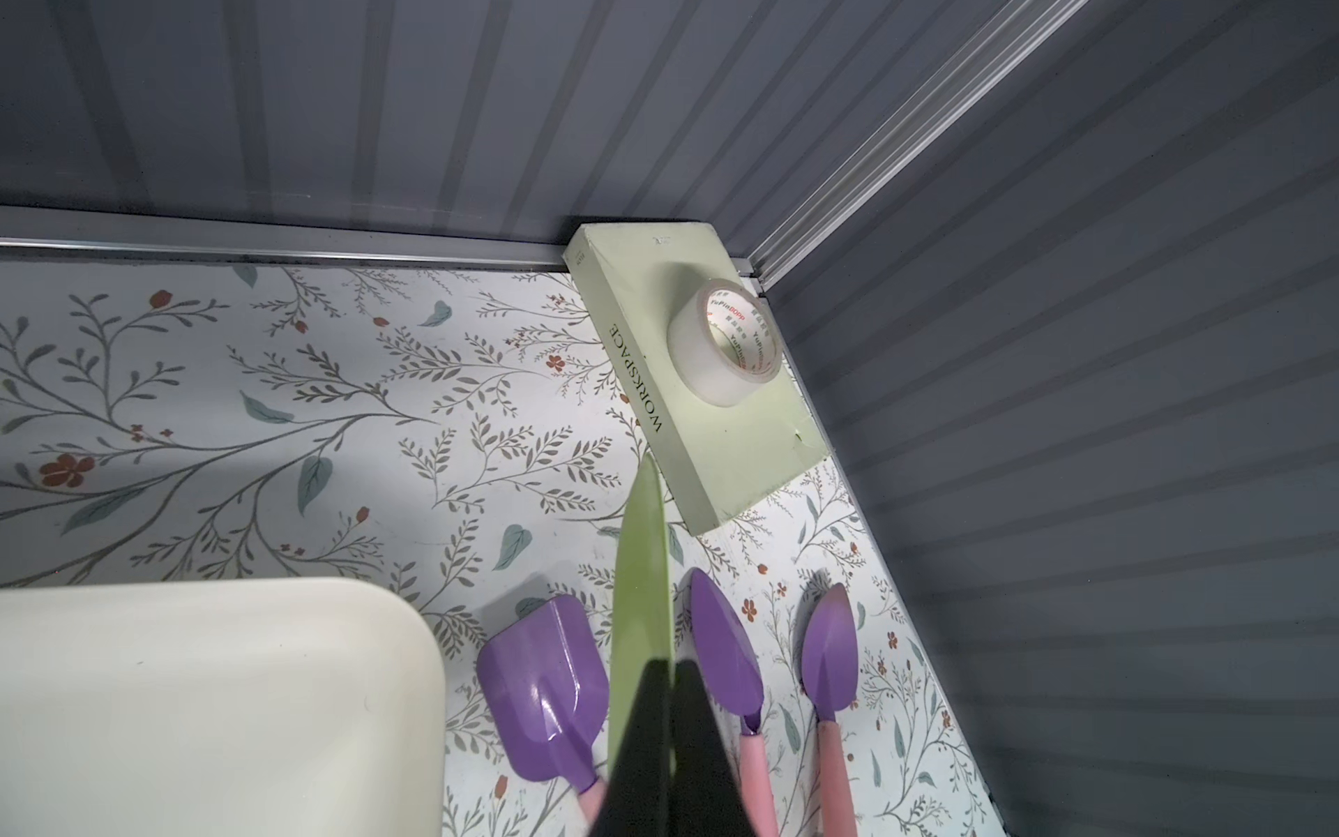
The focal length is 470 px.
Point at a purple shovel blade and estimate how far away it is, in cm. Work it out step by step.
Pixel: (541, 669)
Endpoints: (522, 620), (583, 790)
Apparent size = sqrt((583 - 522)^2 + (790 - 620)^2) = 181 px
Actual size ≈ 10.2 cm
Depth = focal length * actual size / apparent size = 470 * 10.2 / 181 = 26.5 cm
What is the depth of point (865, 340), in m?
0.58
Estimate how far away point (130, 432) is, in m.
0.23
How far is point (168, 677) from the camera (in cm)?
20.8
